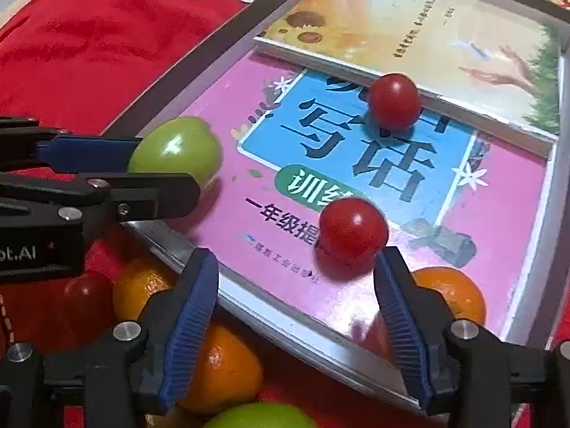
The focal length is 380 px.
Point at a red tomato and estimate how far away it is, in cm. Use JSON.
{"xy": [394, 97], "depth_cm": 19.1}
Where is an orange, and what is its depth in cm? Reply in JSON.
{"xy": [228, 369], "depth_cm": 12.0}
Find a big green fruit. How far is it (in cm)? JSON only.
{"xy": [180, 145], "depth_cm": 16.9}
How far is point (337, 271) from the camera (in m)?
0.161
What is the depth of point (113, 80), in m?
0.270
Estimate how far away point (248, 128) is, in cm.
21.6
